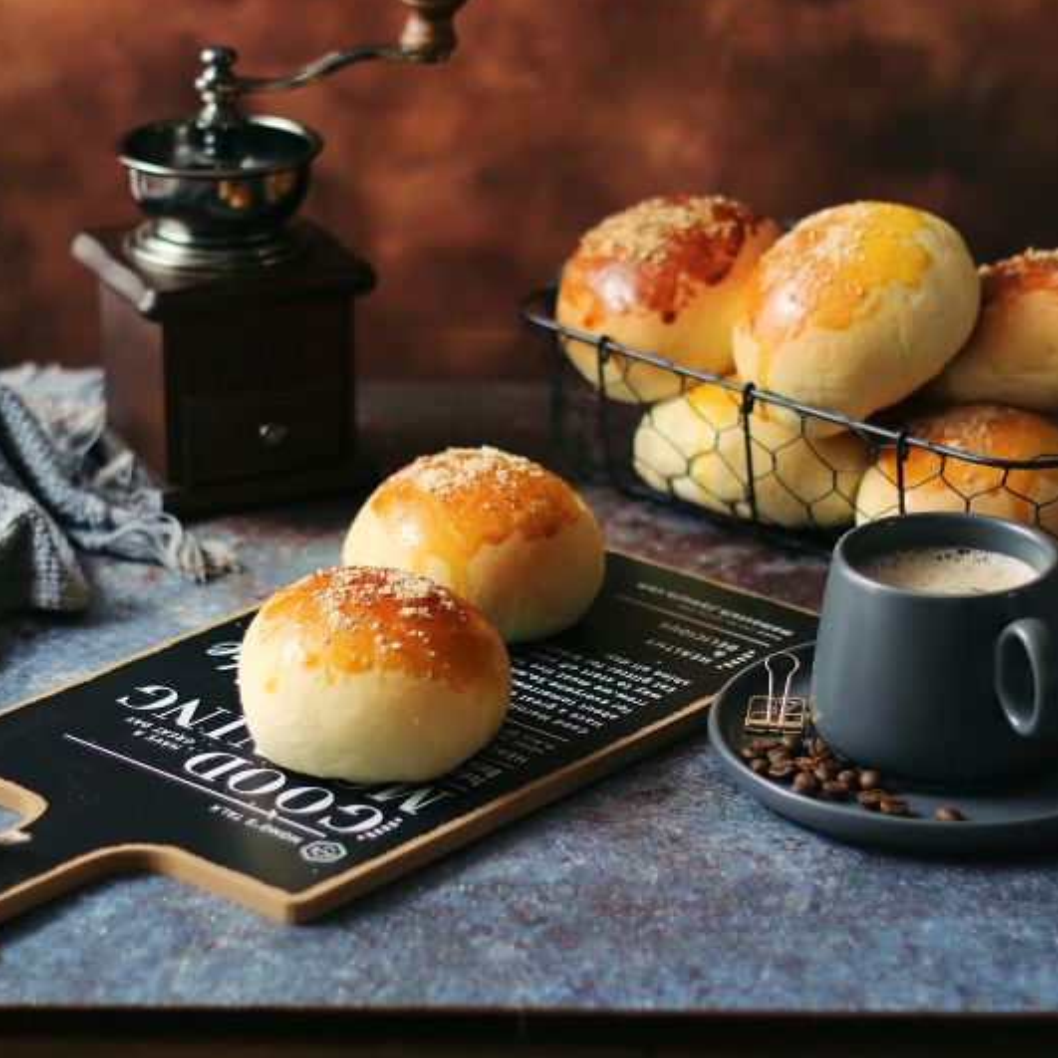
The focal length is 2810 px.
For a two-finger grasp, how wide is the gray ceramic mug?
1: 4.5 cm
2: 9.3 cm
2
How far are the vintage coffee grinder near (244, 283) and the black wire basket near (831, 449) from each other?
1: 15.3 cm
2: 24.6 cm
2
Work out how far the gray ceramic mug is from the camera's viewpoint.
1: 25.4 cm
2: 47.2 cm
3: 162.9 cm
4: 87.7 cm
4
